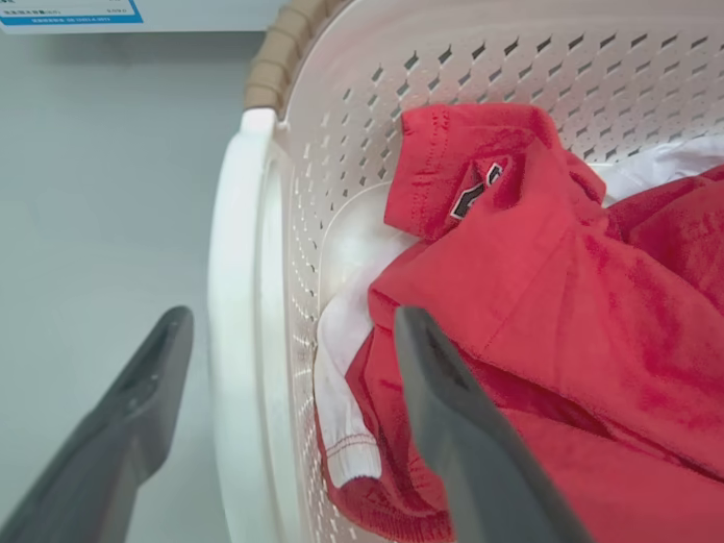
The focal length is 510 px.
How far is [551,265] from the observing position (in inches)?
6.98

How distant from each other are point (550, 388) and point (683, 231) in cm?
7.2

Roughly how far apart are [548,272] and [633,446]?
62mm

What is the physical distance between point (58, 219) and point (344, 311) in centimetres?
14.4

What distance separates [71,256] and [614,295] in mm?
227

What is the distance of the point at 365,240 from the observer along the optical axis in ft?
0.78

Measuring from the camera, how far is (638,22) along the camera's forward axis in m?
0.19

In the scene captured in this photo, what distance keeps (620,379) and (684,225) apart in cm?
6.1

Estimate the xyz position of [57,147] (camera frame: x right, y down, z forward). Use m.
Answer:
(-0.149, -0.062, 0.235)

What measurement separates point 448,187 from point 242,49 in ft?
0.44

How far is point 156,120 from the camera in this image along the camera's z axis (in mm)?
247

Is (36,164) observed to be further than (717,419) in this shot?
Yes

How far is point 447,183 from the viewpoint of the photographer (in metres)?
0.21

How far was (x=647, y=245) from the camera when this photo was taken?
0.20m

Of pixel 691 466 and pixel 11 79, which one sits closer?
pixel 691 466

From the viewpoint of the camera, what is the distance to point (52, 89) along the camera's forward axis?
24.0cm

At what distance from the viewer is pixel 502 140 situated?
0.663 feet

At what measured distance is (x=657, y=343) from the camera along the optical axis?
6.79 inches

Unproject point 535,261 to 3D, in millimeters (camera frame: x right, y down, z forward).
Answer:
(57, -3, 178)

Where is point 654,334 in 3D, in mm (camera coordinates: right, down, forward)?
(93, 20, 173)
